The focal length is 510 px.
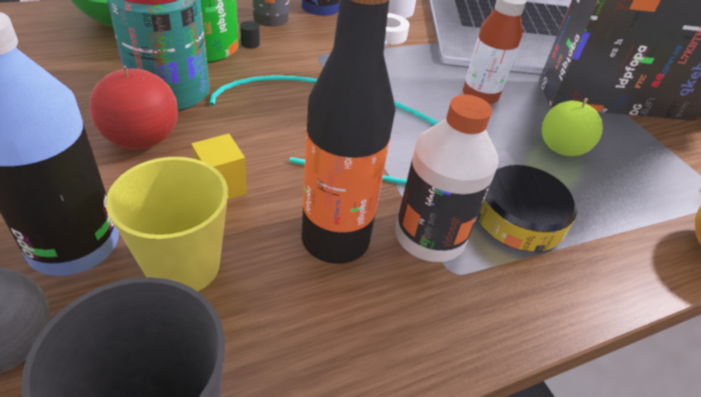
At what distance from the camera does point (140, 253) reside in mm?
342

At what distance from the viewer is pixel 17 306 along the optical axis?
30.7 centimetres

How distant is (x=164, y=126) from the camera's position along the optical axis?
474 millimetres

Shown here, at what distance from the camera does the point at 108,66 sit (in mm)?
595

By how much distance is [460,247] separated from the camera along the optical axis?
431mm

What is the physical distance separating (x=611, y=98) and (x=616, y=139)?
5.8 cm

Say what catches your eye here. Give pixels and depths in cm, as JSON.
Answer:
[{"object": "cup", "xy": [171, 210], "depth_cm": 40.0}, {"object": "can", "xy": [527, 208], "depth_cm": 44.2}, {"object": "bottle", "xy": [447, 182], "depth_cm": 37.2}, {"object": "cap", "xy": [250, 35], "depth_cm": 64.2}]

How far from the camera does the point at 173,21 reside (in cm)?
47.6

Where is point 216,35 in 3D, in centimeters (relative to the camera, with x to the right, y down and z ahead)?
(-15.7, -19.1, 59.6)

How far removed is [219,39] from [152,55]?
127mm

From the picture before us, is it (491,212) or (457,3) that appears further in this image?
(457,3)

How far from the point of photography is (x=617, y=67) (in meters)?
0.587

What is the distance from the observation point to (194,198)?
1.297 ft

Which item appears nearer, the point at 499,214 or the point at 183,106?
the point at 499,214

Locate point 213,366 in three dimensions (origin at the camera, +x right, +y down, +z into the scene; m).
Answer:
(-0.073, 0.090, 0.272)

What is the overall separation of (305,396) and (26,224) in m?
0.223

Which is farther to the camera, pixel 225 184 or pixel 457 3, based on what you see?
pixel 457 3

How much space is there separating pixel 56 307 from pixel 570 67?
0.563 metres
